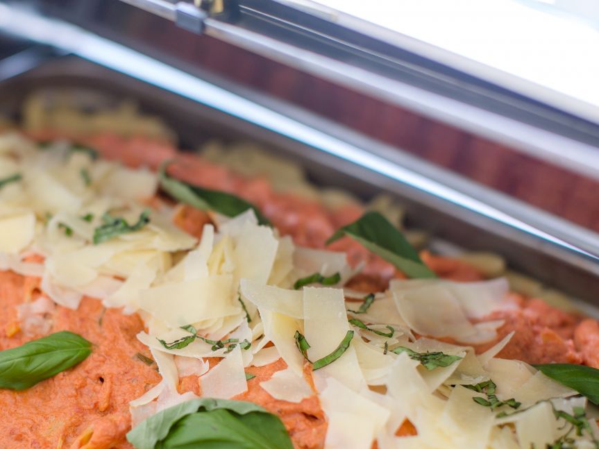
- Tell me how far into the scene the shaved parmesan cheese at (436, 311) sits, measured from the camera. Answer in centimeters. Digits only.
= 50.1
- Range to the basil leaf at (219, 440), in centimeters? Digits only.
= 42.8
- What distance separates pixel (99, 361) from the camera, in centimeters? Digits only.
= 48.0
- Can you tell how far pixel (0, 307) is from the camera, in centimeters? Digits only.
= 51.7
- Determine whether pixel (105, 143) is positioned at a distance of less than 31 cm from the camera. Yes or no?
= No.
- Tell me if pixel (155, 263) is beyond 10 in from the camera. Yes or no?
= Yes.
